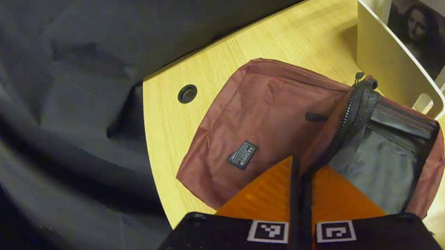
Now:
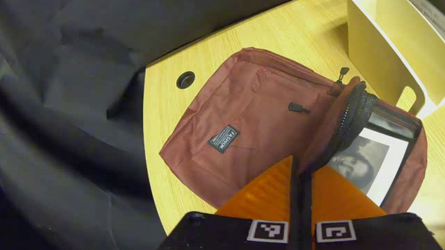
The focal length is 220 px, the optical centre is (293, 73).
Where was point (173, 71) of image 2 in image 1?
[172, 85]
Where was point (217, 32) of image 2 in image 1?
[216, 41]
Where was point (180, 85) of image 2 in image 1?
[181, 99]
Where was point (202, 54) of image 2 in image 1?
[202, 66]
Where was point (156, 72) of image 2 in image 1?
[154, 87]
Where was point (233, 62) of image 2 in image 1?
[241, 75]
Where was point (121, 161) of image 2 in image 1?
[128, 180]
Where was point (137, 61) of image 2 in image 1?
[133, 75]
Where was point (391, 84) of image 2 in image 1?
[403, 87]
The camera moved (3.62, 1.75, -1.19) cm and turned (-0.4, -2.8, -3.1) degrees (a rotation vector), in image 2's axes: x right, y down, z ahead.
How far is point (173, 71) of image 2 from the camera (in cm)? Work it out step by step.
Same point in image 1: (172, 85)
Lens distortion: too large to triangulate
Depth by eye ≈ 49.1 cm
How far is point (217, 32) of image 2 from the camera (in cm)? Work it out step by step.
Same point in image 1: (216, 41)
Lens distortion: too large to triangulate
Depth by eye ≈ 53.1 cm
